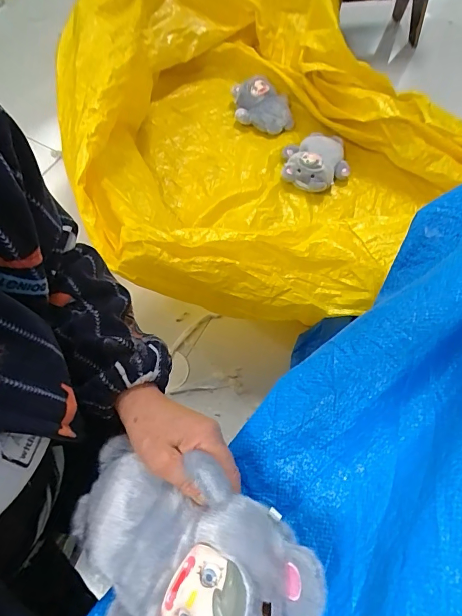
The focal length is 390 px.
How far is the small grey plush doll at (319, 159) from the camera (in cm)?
105.3
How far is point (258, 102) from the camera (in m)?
1.033
